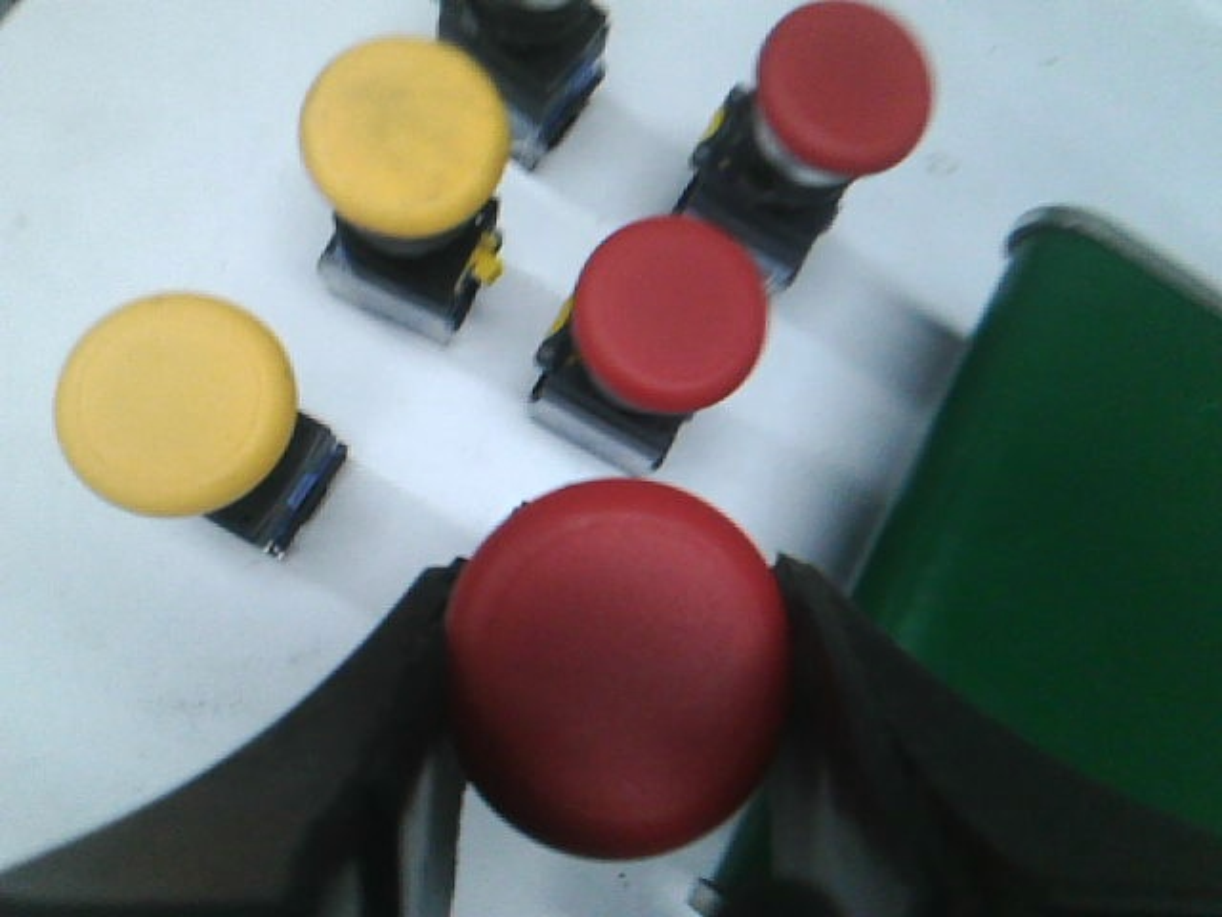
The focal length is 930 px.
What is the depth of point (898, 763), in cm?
7.8
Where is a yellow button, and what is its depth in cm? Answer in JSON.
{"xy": [176, 400], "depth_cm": 15.8}
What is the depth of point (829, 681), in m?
0.097
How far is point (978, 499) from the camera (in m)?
0.186
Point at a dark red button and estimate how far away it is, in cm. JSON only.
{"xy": [846, 86], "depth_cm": 19.1}
